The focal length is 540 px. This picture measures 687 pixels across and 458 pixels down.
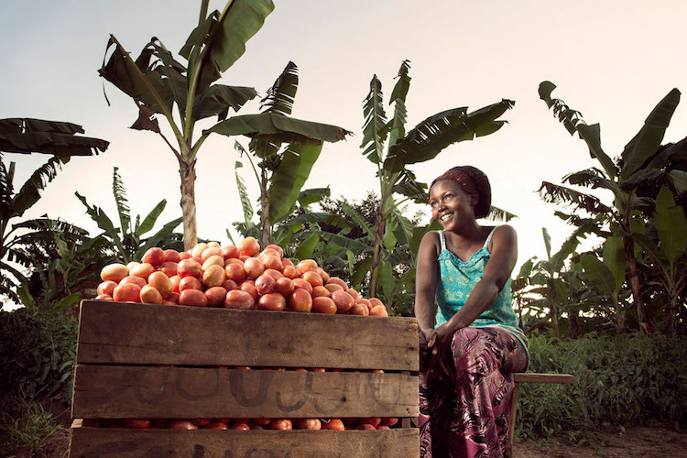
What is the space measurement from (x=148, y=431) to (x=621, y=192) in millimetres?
7965

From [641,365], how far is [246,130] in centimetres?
542

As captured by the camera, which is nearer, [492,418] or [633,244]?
[492,418]

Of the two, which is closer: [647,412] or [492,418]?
[492,418]

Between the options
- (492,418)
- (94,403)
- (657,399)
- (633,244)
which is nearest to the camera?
(94,403)

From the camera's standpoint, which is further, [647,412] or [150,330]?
[647,412]

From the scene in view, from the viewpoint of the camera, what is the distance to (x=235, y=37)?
6016 millimetres

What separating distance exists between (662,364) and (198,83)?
21.8 ft

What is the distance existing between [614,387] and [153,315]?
20.0ft

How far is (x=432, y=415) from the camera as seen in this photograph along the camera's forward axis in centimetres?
228

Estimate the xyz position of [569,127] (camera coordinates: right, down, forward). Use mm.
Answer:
(3371, -1511, 8078)

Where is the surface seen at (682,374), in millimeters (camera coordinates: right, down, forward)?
(4133, 1768, 6590)

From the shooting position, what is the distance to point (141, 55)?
676cm

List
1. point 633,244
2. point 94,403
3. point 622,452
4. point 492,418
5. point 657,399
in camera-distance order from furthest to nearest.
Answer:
1. point 633,244
2. point 657,399
3. point 622,452
4. point 492,418
5. point 94,403

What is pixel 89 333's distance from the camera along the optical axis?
1557mm

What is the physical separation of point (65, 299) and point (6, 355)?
268cm

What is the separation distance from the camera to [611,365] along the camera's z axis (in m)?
6.61

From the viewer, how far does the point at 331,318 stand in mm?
1729

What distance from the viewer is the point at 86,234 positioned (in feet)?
41.3

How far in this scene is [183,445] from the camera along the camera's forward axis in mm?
1582

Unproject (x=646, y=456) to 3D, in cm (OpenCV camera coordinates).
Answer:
(296, 222, 529)

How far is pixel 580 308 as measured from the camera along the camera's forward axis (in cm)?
891

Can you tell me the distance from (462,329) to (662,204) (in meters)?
6.39
